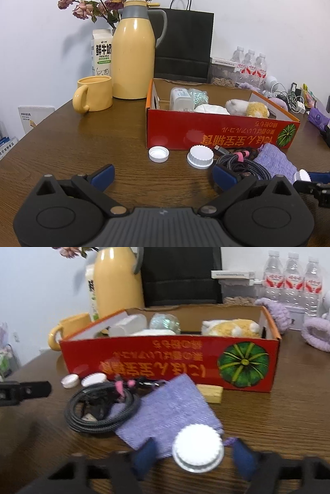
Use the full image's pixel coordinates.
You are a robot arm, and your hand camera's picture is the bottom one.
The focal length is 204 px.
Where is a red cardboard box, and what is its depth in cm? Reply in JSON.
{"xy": [167, 358], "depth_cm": 24.5}
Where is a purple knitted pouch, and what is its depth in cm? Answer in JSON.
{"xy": [167, 410], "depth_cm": 20.4}
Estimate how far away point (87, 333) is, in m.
0.333
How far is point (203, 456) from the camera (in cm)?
14.8
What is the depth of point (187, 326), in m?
0.446
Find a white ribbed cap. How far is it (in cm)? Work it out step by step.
Location: (198, 452)
Edge pixels: (172, 448), (224, 448)
Apparent size = 224 - 172 = 52 px
True size ≈ 4.1 cm
Distance from the camera = focal length × true size / apparent size = 204 × 4.1 / 52 = 16.1 cm
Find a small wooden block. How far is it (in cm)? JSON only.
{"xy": [211, 393], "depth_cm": 22.9}
